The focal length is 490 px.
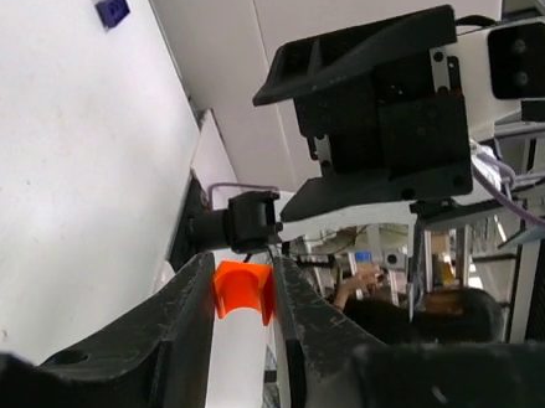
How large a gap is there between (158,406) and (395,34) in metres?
0.24

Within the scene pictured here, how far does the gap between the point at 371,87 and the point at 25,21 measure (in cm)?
32.8

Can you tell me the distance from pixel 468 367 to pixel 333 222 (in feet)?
0.82

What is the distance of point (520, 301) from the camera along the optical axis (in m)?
4.75

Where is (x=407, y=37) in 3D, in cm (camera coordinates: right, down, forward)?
(7.3, -8.9, 26.3)

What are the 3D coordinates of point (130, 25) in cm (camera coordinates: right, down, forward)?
(-19.2, -24.2, 65.5)

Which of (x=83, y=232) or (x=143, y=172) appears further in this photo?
(x=143, y=172)

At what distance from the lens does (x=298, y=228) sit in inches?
10.49

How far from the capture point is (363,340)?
0.08m

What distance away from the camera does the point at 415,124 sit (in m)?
0.29

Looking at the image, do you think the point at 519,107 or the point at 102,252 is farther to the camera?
the point at 102,252

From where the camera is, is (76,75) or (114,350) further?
(76,75)

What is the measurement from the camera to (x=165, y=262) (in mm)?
659

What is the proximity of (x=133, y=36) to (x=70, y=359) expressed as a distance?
660 millimetres

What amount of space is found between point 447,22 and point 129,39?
49.7 centimetres

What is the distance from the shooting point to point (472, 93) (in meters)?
0.29

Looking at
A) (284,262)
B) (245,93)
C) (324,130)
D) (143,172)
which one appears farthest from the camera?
(245,93)

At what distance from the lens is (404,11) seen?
2.672 feet

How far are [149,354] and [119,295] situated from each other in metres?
0.48

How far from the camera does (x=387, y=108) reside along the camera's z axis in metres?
0.29

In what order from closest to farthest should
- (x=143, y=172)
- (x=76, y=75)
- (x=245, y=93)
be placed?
(x=76, y=75)
(x=143, y=172)
(x=245, y=93)

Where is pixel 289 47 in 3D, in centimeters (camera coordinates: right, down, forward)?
(1.0, -9.3, 28.9)

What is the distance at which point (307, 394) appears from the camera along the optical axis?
0.06 metres
